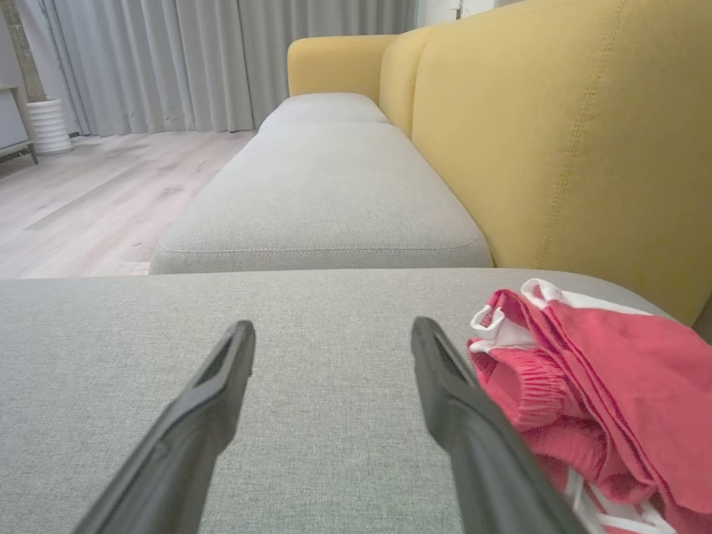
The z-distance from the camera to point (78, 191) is 79 inches.
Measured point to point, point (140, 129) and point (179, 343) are 155 inches apart.
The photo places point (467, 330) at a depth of 14 inches.
